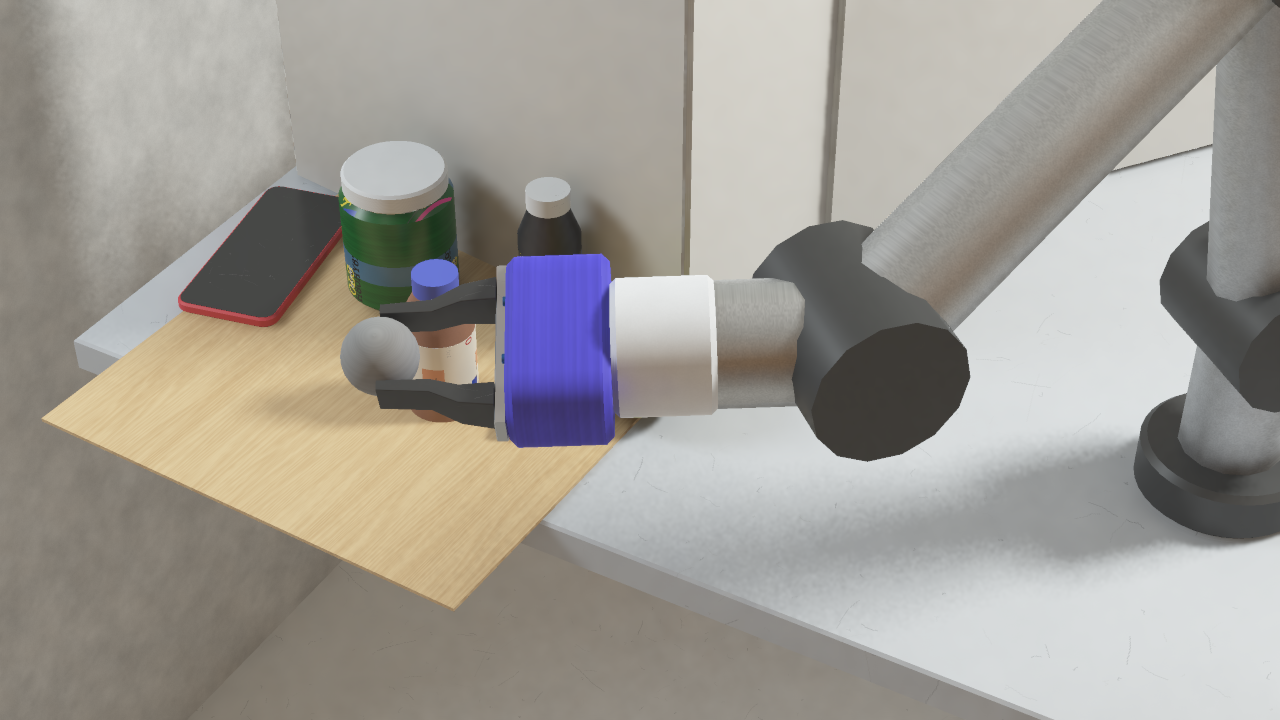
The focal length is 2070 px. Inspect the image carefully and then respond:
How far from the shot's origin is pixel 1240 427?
124.7 centimetres

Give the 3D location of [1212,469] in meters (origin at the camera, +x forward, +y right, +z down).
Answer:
(1.273, 0.352, 0.067)

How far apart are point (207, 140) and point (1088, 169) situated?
3.950 feet

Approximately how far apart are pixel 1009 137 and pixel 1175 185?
0.612 m

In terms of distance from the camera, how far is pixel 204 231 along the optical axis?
2.072 m

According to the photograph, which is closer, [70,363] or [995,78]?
[995,78]

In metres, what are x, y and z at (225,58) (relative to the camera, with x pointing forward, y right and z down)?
(2.016, -0.404, -0.294)

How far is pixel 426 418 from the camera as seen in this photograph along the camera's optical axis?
1.361 m

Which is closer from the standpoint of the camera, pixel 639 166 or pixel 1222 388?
pixel 1222 388

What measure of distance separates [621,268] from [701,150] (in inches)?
4.83

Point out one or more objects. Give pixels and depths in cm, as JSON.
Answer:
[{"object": "jar", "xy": [394, 218], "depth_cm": 140.0}]

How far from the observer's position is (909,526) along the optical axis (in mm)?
1285

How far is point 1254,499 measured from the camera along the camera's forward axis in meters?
1.254

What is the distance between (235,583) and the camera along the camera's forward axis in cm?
232.8

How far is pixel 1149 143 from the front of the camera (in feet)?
5.221

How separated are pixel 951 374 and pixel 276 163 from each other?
1.272 meters

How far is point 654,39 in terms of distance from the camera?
1283 mm

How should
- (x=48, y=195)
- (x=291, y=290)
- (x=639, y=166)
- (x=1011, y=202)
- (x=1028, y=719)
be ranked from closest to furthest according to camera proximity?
1. (x=1011, y=202)
2. (x=1028, y=719)
3. (x=639, y=166)
4. (x=291, y=290)
5. (x=48, y=195)
